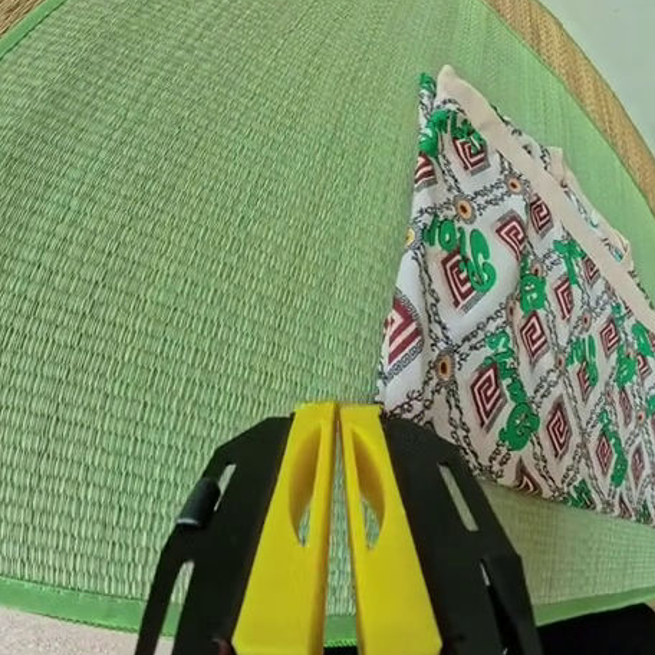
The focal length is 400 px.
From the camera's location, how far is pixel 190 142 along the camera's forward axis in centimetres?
23.3

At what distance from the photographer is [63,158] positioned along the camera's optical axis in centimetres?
19.4

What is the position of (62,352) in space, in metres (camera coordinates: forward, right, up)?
(0.176, -0.130, -0.006)

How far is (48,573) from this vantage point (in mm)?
143

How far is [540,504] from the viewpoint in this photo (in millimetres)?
305

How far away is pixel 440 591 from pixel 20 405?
0.195 meters

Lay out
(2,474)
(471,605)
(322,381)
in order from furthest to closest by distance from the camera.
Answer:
(322,381) > (2,474) > (471,605)

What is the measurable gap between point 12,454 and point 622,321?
62.8cm

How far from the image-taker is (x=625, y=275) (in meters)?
0.498

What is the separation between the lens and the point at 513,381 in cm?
30.3

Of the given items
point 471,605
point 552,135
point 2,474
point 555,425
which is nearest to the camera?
point 471,605

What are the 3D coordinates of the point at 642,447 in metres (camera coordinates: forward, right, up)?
(0.449, 0.446, -0.144)

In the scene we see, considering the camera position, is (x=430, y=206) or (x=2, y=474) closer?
(x=2, y=474)

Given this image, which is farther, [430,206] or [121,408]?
[430,206]

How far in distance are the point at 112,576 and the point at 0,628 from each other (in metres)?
0.878

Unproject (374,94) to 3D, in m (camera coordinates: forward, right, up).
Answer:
(0.314, 0.036, 0.196)

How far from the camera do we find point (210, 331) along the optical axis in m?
0.217

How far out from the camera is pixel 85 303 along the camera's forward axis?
0.186 m

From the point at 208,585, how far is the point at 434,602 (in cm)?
4.2

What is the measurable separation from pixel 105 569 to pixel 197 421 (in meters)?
0.091

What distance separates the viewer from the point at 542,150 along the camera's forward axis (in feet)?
1.402

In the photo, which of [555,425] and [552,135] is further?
[552,135]

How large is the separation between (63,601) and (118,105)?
0.275 meters
